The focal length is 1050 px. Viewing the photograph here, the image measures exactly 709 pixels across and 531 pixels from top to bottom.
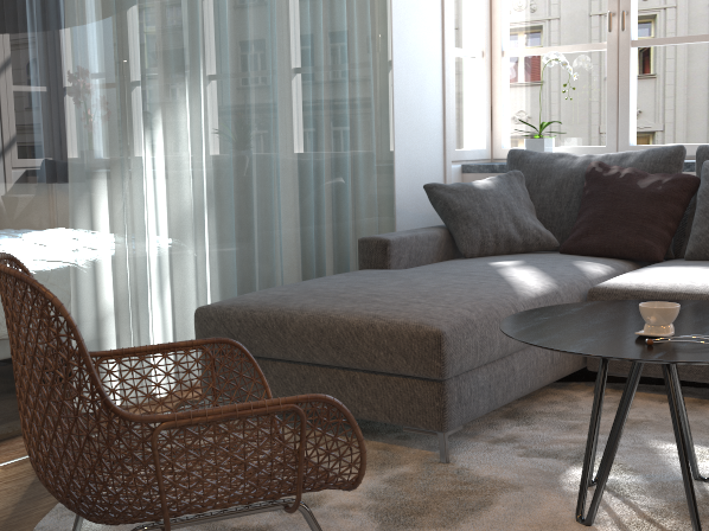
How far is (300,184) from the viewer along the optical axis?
14.0ft

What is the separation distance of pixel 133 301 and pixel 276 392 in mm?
606

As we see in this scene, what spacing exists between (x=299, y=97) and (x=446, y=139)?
117cm

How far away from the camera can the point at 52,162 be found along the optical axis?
10.6 ft

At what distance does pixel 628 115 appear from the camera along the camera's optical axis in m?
5.14

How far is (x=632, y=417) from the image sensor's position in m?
3.44

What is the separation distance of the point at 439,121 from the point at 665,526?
2.98m

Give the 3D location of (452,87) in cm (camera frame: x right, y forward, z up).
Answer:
(48, 521, 88)

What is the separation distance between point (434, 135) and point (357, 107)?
664 mm

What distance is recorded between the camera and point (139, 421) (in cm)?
190

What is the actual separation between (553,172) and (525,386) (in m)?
1.56

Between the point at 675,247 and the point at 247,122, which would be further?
the point at 675,247

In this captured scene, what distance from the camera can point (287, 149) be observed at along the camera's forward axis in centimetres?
417

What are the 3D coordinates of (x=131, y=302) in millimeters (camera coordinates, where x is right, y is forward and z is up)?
(-754, 3520, -126)

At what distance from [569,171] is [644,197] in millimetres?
438

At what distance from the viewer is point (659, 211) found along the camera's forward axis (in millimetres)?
4258

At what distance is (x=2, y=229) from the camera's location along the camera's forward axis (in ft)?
10.1

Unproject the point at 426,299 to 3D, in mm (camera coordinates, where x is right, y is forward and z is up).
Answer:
(226, 3305, -107)

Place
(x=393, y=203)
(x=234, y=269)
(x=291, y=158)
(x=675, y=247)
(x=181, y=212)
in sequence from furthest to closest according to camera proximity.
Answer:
1. (x=393, y=203)
2. (x=675, y=247)
3. (x=291, y=158)
4. (x=234, y=269)
5. (x=181, y=212)

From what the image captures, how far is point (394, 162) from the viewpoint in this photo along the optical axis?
4.83 meters

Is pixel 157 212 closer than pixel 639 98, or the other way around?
pixel 157 212

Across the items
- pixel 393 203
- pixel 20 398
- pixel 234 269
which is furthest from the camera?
pixel 393 203

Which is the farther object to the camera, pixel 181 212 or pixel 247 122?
pixel 247 122
